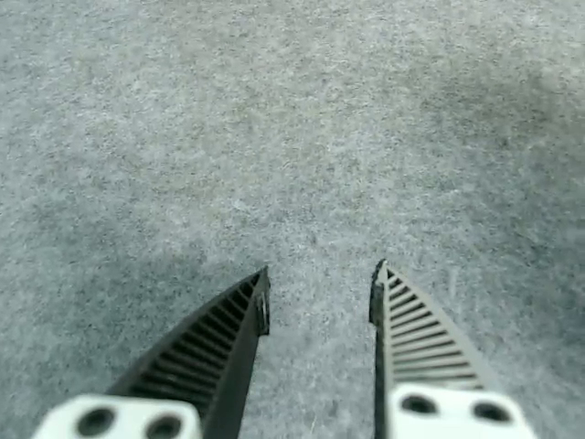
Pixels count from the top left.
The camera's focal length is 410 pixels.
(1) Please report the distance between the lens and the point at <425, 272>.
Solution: 19.1 centimeters.
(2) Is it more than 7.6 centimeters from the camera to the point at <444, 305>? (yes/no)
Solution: Yes.
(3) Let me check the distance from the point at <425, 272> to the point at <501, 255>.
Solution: 3.6 centimeters.
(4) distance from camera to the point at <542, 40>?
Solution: 26.3 centimeters.
